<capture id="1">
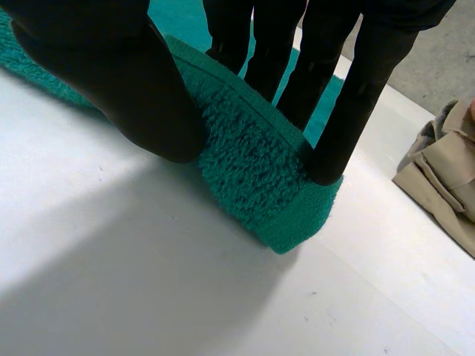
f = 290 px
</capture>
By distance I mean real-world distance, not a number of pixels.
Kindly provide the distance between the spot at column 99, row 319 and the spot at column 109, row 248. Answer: The distance is about 1.0 inches.
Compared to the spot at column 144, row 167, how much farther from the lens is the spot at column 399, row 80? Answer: Around 16.8 inches, I think.
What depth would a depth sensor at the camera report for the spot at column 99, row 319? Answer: That's 3.7 inches.
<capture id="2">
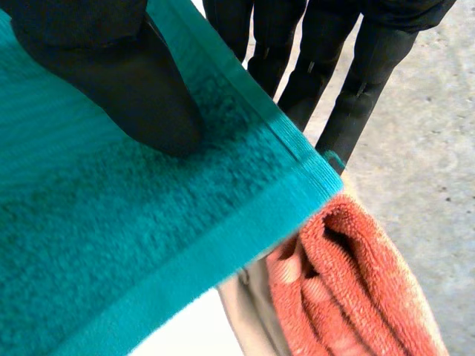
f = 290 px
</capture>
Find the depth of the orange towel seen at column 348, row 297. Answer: Approximately 6.5 inches.
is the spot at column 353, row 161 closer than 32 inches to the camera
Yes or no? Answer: yes
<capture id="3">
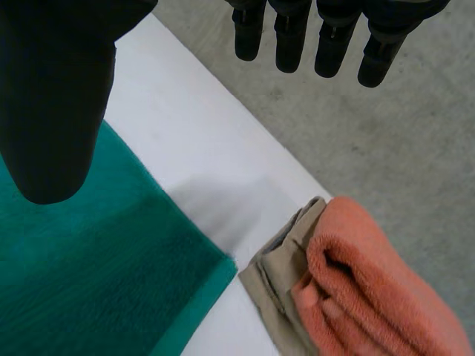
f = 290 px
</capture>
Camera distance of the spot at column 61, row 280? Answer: The spot at column 61, row 280 sits about 7.4 inches away.
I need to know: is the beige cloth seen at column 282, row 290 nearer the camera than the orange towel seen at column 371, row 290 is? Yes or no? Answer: no
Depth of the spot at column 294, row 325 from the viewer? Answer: Looks like 10.3 inches.
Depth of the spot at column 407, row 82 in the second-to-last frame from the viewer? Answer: Depth: 19.7 inches.
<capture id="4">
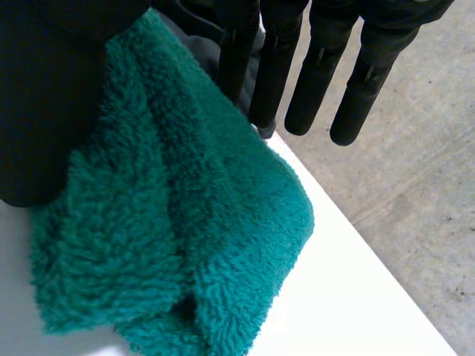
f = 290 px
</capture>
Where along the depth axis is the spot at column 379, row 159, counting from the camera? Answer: 25.3 inches.
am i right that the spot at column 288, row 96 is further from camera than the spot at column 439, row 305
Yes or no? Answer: yes
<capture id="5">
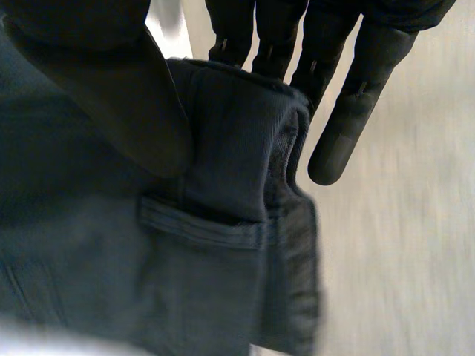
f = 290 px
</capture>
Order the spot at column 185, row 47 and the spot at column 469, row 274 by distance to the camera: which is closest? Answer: The spot at column 469, row 274 sits closer.
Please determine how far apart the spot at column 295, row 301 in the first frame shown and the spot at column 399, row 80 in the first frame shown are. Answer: Just about 23.3 inches.
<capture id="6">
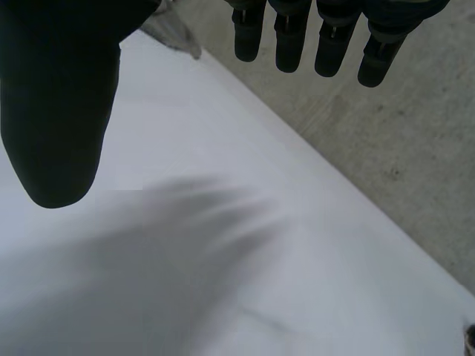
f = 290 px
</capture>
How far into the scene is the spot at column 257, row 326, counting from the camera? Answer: Approximately 6.9 inches.
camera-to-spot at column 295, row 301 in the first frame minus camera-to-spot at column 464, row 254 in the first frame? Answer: About -3.5 inches.
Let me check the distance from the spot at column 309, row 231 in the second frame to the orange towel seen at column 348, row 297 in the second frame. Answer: Around 1.7 inches.
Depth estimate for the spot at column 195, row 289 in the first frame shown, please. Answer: About 4.5 inches from the camera.
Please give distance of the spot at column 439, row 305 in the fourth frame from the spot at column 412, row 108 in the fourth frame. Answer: Looks like 15.7 inches.
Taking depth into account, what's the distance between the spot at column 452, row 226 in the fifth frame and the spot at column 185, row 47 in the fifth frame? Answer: About 27.3 inches, straight-line.
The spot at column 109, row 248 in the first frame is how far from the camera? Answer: That's 4.4 inches.
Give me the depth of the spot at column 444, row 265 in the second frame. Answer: The depth is 23.0 inches.
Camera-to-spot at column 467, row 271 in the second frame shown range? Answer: It's 22.5 inches away.
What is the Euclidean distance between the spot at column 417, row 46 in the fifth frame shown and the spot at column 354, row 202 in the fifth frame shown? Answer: They're about 13.9 inches apart.
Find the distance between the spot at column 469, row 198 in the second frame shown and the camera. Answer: 20.8 inches from the camera.
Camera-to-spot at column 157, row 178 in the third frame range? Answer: About 12.3 inches.
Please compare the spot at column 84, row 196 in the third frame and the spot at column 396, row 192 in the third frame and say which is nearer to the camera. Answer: The spot at column 84, row 196 in the third frame is nearer the lens.
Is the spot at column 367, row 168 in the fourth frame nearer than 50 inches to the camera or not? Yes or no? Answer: yes
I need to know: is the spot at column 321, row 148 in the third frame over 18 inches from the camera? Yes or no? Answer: yes
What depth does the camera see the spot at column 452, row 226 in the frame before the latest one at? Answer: About 21.1 inches.
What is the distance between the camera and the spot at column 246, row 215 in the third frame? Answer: It's about 14.7 inches away.
